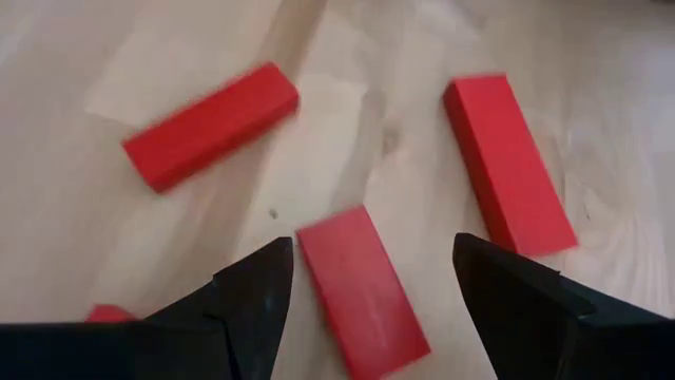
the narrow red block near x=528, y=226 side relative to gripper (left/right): Right
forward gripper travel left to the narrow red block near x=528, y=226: 25 mm
